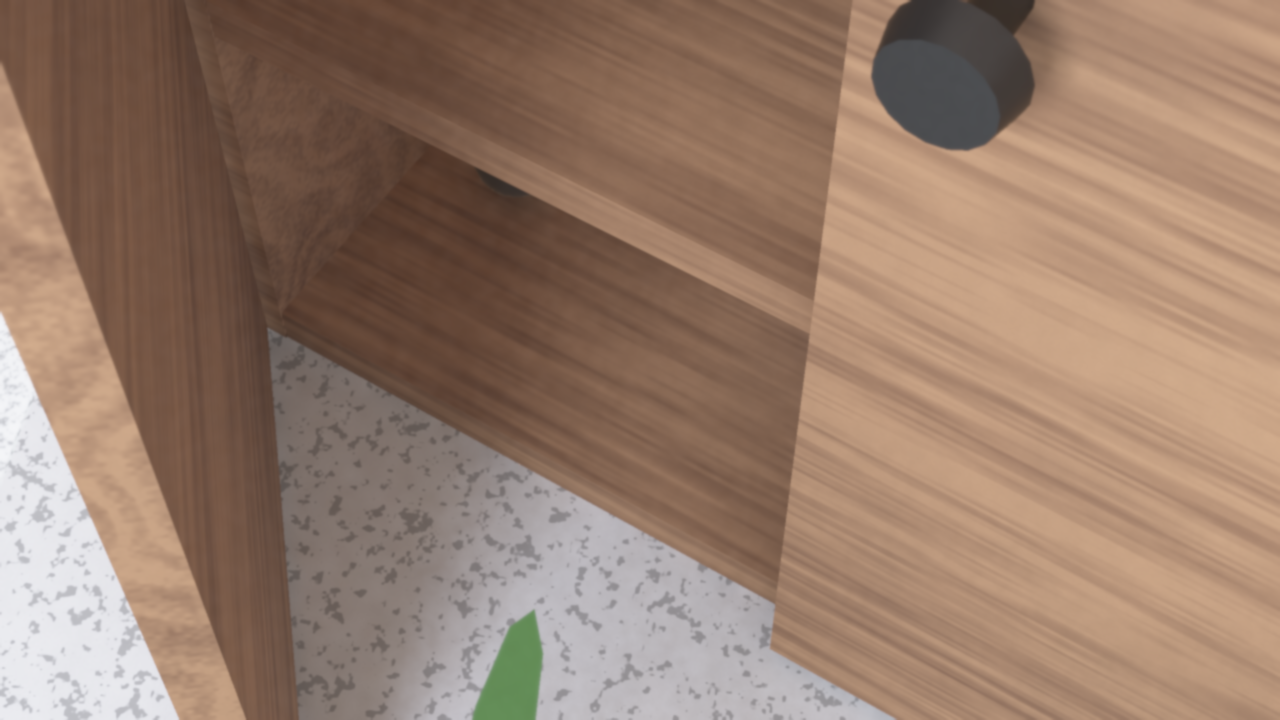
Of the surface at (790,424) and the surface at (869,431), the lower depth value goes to the surface at (869,431).
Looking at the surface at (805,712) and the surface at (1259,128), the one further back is the surface at (805,712).
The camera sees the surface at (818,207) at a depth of 498 mm.
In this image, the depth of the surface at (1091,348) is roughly 412 mm.
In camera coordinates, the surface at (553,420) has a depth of 631 mm.
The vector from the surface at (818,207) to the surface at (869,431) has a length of 58 mm.
